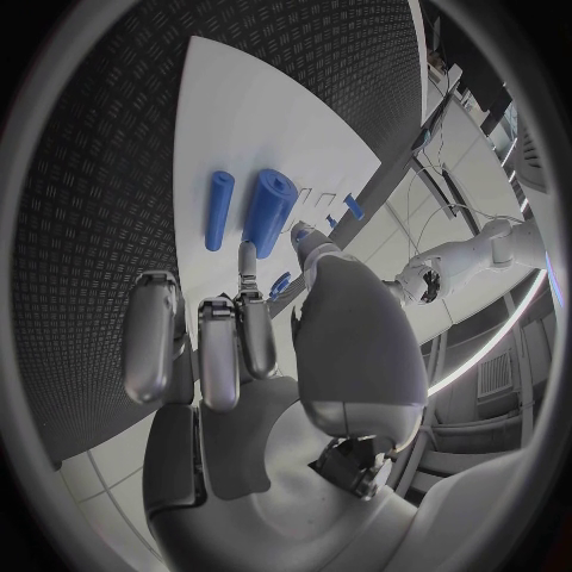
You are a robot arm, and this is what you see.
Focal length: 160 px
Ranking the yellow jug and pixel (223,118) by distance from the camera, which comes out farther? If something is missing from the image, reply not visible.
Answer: not visible
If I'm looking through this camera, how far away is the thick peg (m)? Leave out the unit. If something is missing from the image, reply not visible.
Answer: 0.113
